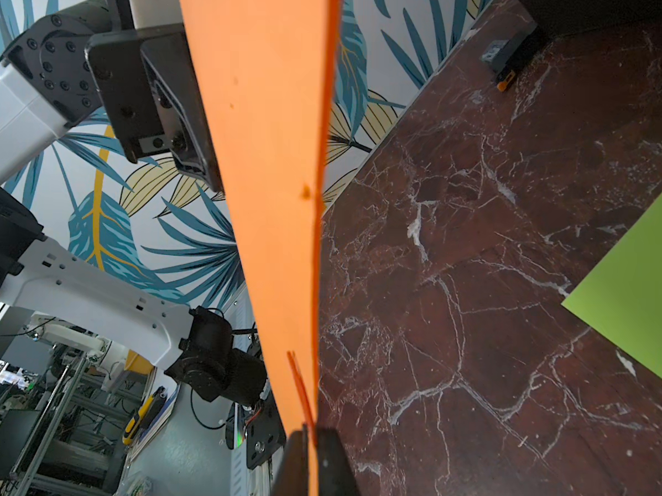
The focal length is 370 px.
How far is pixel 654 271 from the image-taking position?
0.826 feet

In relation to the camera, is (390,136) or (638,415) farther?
(390,136)

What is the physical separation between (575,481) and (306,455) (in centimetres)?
23.2

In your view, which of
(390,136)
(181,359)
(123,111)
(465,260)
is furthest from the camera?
(390,136)

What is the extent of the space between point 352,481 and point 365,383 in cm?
34.2

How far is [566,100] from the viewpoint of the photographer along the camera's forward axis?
37.2 centimetres

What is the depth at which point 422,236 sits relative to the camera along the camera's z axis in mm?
443

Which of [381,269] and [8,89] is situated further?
[381,269]

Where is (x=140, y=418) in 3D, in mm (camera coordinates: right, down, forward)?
(-438, 365, 842)

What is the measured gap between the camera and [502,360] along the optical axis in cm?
30.2

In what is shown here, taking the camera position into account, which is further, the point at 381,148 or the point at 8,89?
the point at 381,148

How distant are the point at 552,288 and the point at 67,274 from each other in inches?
18.25

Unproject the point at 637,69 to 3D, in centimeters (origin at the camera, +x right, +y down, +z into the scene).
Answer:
(26.0, -14.2, 32.8)

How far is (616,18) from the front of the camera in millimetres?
355

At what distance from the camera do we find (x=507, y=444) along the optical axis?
272 millimetres

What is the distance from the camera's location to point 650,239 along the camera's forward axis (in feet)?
0.86

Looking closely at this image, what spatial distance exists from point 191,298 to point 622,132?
0.78 m

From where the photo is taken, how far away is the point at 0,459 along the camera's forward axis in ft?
5.87

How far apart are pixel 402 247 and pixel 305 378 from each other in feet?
1.26

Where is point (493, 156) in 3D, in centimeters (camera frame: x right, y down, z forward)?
(17.5, -9.4, 41.4)

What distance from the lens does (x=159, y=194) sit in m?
0.69

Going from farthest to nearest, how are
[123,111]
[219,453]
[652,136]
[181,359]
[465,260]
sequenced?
[219,453] → [181,359] → [465,260] → [652,136] → [123,111]

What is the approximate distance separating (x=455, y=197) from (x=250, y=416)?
383 millimetres
